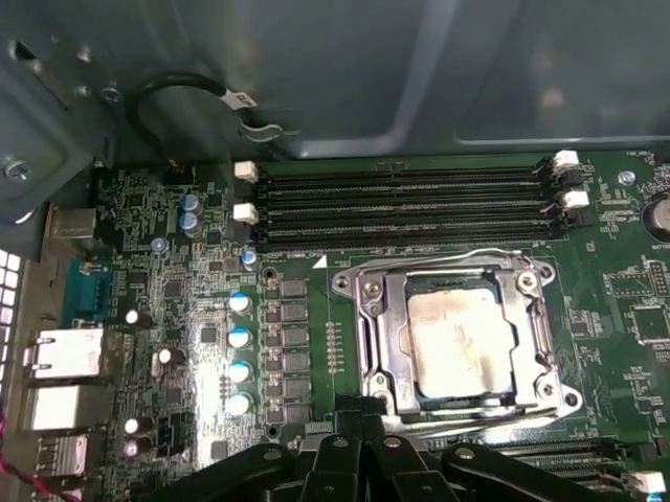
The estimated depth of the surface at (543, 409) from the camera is 7 inches.
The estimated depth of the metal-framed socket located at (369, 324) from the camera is 7 inches.
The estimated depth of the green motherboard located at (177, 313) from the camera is 7 inches.
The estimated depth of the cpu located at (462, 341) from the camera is 7 inches.
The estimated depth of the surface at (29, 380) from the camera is 6 inches.
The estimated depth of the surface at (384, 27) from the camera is 5 inches.
